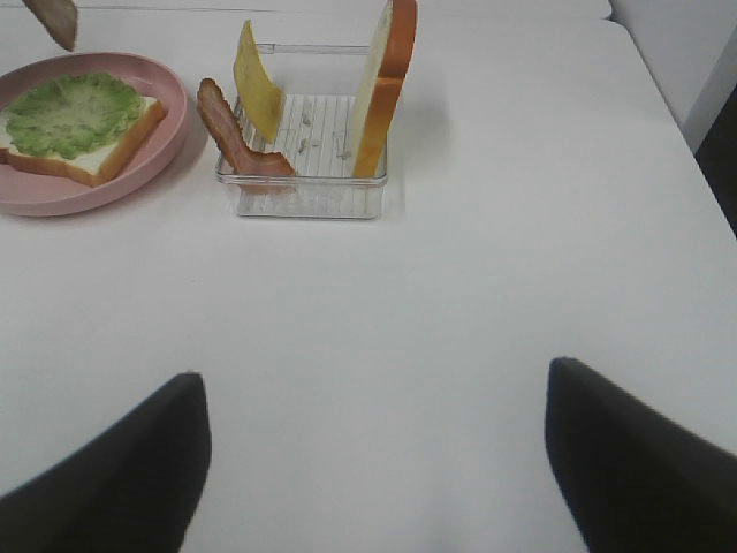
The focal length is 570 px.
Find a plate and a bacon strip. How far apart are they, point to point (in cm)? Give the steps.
Plate: at (27, 195), depth ≈ 48.5 cm
Bacon strip: at (247, 161), depth ≈ 45.5 cm
Offset in the image plane ≈ 19.0 cm
Depth offset = 48.5 − 45.5 = 3.0 cm
Distance = √(offset in the image plane² + depth offset²) = √(19.0² + 3.0²) = 19.2 cm
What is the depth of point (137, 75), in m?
0.572
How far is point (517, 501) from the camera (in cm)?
33.2
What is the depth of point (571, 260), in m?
0.446
